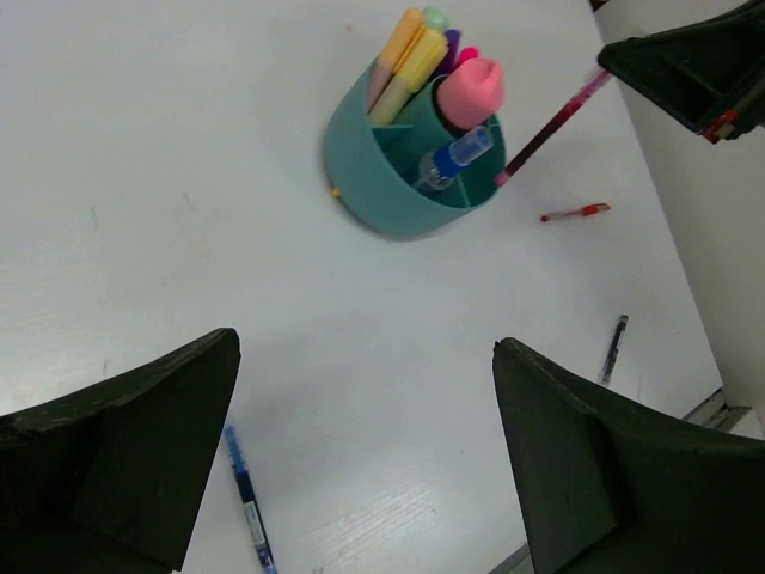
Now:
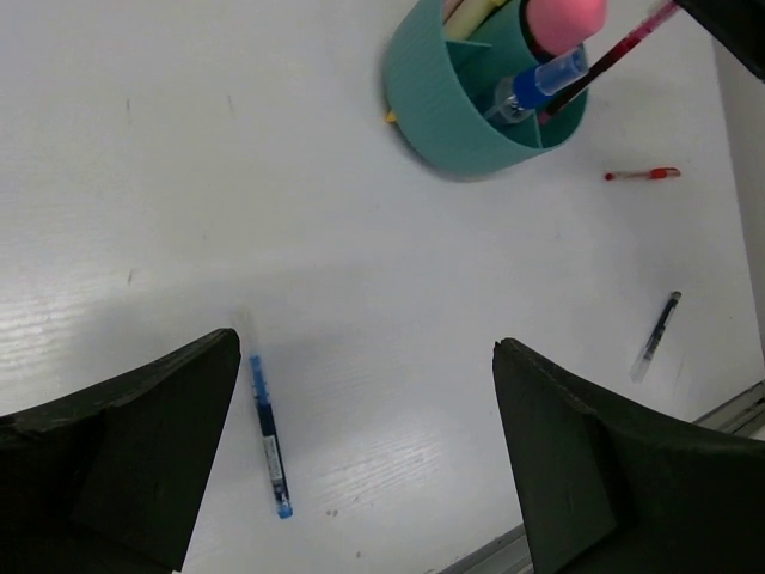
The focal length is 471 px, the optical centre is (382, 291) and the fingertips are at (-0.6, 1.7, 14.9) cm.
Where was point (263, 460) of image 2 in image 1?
[244, 525]
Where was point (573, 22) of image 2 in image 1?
[476, 102]
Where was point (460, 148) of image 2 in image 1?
[398, 215]
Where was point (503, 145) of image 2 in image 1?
[434, 208]
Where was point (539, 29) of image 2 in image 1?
[450, 110]
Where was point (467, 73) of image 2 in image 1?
[395, 152]
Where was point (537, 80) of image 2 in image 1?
[452, 154]
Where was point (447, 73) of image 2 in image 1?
[376, 154]
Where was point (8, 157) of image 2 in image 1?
out of view
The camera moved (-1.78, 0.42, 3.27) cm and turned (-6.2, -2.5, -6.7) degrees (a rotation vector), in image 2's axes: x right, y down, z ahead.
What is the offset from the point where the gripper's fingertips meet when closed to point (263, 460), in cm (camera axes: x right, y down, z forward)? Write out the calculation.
Match in image 1: (244, 525)
Lens distortion: small
Corrected for the turn = (244, 525) rotated by (6.2, 2.5, 6.7) degrees = (250, 447)
Shift in x = 250 - 263 = -13 px
Pixels from centre = 250 - 382 = -132 px
Depth = (focal length * move right - pixels from centre * move ahead) / shift = (471 * (-1.78) - (-132) * 3.27) / (-13) = (-838.38 - (-431.64)) / (-13) = -406.74 / (-13) = 31.3 cm
Right of the camera: about -8.0 cm
Down from the camera: about 11.3 cm
From the fingertips = (right, down, depth) - fingertips = (-8.0, 11.3, 31.3) - (-0.6, 1.7, 14.9) = (-7.4, 9.6, 16.4) cm
Between the fingers? no
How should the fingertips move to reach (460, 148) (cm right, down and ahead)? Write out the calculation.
Match in image 1: (398, 215)
Lens distortion: small
Corrected for the turn = (398, 215) rotated by (6.2, 2.5, 6.7) degrees = (431, 165)
Shift in x = 431 - 460 = -29 px
Pixels from centre = 431 - 382 = 49 px
Depth = (focal length * move right - pixels from centre * move ahead) / shift = (471 * (-1.78) - 49 * 3.27) / (-29) = (-838.38 - 160.23) / (-29) = -998.61 / (-29) = 34.4 cm
Right of the camera = (x - centre x) * depth / focal length = (460 - 382) * 34.4 / 471 = 5.7 cm
Down from the camera = (y - centre y) * depth / focal length = (148 - 291) * 34.4 / 471 = -10.4 cm
From the fingertips = (right, down, depth) - fingertips = (5.7, -10.4, 34.4) - (-0.6, 1.7, 14.9) = (6.3, -12.1, 19.5) cm
Between the fingers? no
